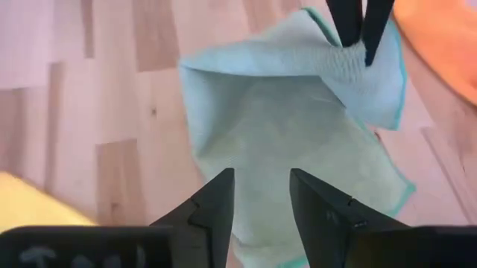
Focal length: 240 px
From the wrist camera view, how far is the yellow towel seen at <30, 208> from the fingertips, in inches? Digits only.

8.1

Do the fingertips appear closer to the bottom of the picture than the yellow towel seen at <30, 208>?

no

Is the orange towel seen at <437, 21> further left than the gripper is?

no

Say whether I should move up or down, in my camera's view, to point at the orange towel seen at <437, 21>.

up

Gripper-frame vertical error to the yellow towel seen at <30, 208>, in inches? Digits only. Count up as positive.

-2.7

